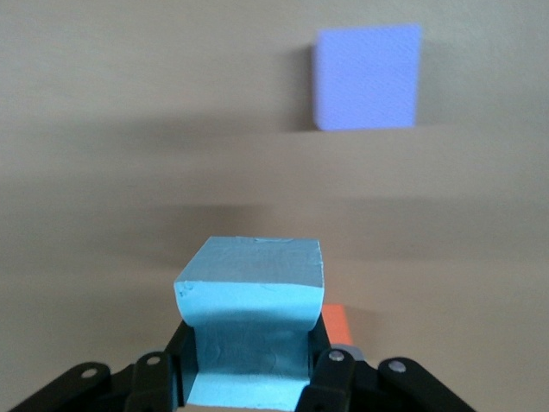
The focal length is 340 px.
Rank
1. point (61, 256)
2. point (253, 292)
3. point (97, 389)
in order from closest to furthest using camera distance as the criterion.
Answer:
point (97, 389) < point (253, 292) < point (61, 256)

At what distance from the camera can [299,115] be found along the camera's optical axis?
26.2 cm

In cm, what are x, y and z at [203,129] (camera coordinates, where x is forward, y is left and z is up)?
(27.1, 5.8, 6.2)

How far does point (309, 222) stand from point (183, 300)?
6.81 inches

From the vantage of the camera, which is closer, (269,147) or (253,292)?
(253,292)

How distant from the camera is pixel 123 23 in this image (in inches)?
9.74

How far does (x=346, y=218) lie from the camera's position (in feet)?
0.949

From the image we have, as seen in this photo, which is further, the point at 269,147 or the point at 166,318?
the point at 166,318

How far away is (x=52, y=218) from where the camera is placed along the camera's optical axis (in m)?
0.307

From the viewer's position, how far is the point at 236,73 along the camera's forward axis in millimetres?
254

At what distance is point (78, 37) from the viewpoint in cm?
25.3

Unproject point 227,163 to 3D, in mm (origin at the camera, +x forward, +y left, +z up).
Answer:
(279, 39, 35)

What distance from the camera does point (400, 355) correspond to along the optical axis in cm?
33.7

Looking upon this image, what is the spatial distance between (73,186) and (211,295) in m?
0.229

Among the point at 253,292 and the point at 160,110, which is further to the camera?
the point at 160,110

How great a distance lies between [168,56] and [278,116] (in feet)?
0.310

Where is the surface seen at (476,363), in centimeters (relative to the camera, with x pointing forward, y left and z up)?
(33.4, -20.5, -15.9)

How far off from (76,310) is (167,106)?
234 mm

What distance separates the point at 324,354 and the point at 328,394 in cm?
2.8

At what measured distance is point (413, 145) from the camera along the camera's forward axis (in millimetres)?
264

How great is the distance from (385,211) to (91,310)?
30.6 centimetres

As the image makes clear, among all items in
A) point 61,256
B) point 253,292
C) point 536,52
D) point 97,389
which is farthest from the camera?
point 61,256

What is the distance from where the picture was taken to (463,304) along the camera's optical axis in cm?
31.1
